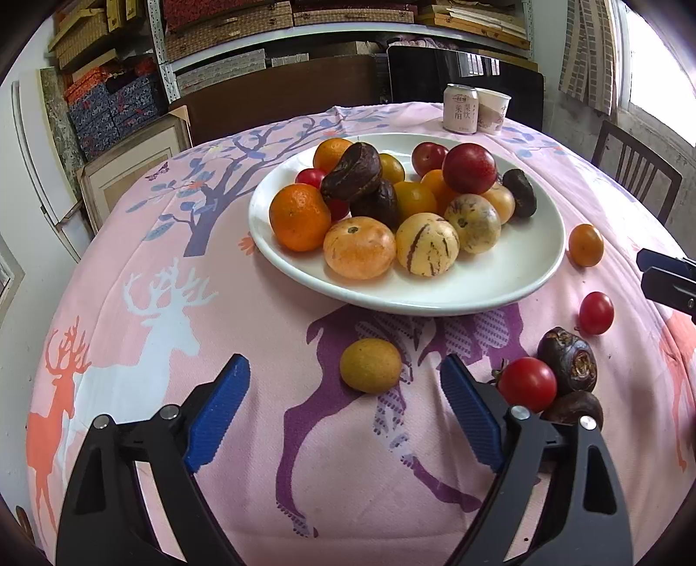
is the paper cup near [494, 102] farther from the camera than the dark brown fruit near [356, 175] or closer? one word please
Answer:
Farther.
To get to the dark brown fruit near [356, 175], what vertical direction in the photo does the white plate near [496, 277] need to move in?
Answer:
Up.
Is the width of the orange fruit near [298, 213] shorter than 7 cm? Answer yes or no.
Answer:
Yes.
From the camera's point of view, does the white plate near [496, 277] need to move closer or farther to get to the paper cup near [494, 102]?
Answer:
Farther.
